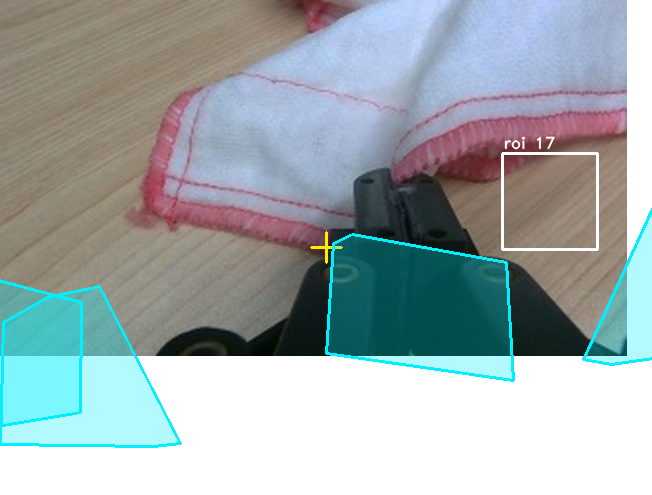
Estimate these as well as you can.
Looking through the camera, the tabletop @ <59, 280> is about 12.4 centimeters away.
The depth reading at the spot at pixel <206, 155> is 13.3 centimeters.
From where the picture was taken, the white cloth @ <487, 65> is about 11.6 centimeters away.
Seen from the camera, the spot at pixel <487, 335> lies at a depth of 5.8 centimeters.
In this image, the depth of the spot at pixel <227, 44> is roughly 16.5 centimeters.
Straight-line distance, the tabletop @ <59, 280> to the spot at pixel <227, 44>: 9.7 centimeters.
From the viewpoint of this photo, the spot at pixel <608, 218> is 11.0 centimeters away.
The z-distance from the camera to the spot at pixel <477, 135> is 10.1 centimeters.
